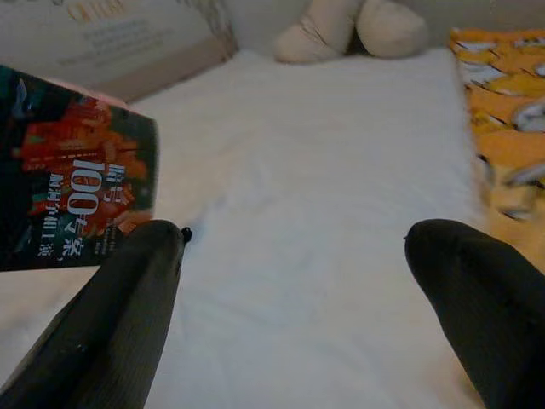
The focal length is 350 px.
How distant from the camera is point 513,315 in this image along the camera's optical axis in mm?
63

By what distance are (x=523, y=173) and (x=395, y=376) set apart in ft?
0.96

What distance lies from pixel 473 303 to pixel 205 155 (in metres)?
0.53

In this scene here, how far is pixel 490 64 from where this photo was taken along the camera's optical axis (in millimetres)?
775

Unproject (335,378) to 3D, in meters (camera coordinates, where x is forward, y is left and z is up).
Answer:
(0.240, -0.044, -0.124)

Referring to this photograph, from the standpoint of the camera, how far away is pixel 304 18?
3.400ft

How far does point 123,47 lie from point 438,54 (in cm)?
82.5

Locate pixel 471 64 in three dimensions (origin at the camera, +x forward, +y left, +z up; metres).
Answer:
(0.793, -0.459, 0.317)

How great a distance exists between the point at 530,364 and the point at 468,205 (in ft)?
1.17

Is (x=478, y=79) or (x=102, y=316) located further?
(x=478, y=79)

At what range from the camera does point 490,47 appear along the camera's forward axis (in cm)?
88.3

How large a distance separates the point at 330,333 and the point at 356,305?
3.5 cm

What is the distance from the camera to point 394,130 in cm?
56.8

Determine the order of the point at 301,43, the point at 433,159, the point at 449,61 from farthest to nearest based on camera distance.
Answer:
the point at 301,43 → the point at 449,61 → the point at 433,159

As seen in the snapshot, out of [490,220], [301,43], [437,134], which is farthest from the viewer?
[301,43]

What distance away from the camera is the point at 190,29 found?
105.4 cm

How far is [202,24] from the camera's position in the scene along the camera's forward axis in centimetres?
110.3

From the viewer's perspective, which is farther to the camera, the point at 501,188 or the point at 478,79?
the point at 478,79

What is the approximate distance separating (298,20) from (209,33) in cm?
29.7

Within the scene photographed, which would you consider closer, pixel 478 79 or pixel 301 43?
pixel 478 79

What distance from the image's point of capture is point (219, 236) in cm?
39.0

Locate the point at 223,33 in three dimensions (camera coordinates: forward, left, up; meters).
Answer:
(1.202, 0.171, 0.586)

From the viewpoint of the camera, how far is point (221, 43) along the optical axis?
1.19 metres
